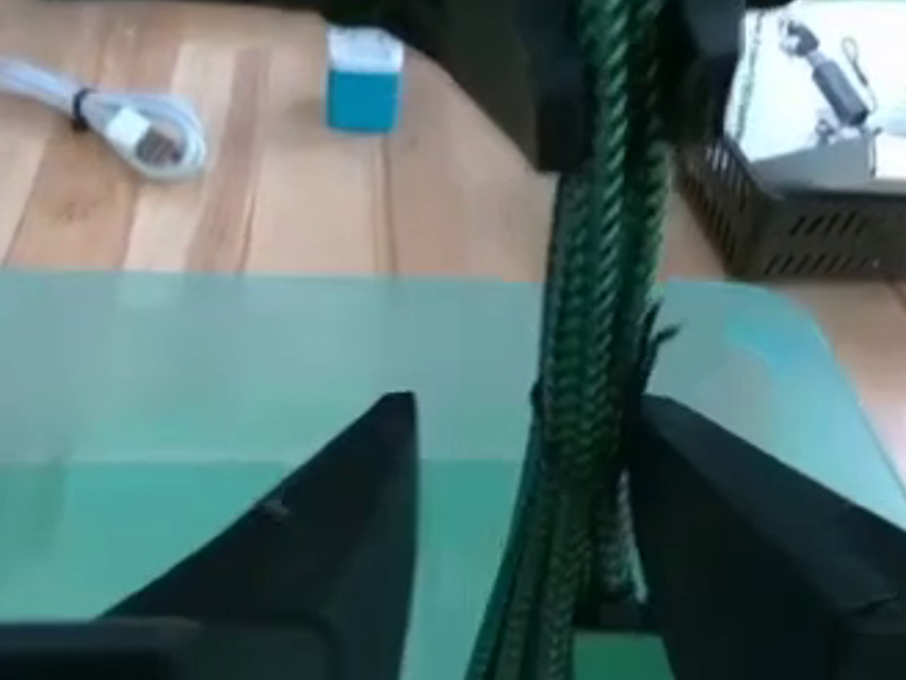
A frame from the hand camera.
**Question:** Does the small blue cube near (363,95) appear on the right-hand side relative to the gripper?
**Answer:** No.

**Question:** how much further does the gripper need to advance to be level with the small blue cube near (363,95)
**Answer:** 12.0 inches.

